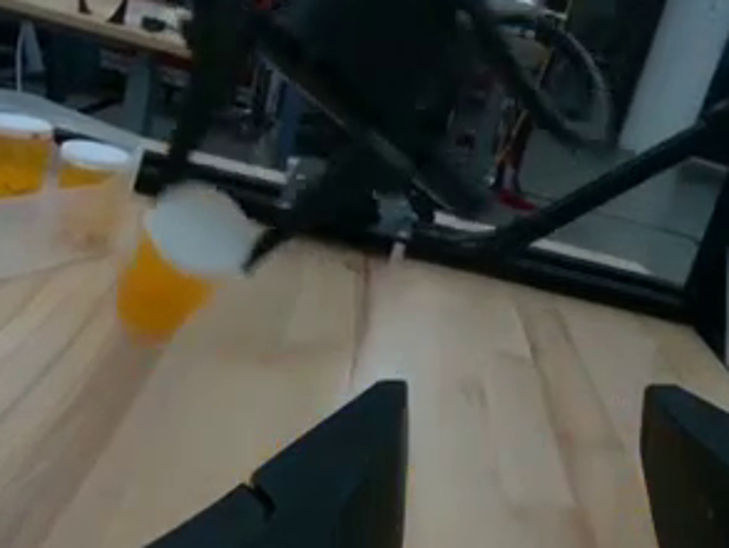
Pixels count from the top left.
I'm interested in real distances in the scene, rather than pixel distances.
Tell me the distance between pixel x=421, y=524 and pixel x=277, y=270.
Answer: 0.31 m
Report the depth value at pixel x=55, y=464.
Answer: 0.39 m
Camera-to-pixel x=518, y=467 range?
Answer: 0.47 m
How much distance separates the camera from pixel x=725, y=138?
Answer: 0.75 m
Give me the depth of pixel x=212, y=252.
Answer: 0.37 m
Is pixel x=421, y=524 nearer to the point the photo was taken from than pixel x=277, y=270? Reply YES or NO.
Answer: YES
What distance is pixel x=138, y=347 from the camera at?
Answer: 0.51 m
